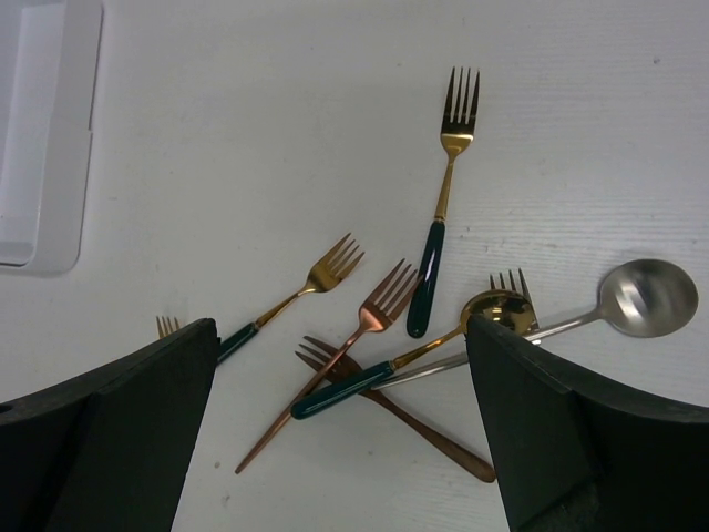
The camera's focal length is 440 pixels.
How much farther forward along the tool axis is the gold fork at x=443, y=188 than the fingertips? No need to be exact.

approximately 0.17 m

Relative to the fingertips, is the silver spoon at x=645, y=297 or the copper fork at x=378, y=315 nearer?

the copper fork

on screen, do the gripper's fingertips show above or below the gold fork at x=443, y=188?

below

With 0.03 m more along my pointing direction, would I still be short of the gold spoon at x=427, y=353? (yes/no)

yes

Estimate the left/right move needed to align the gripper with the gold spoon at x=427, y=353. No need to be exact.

right: 0.06 m

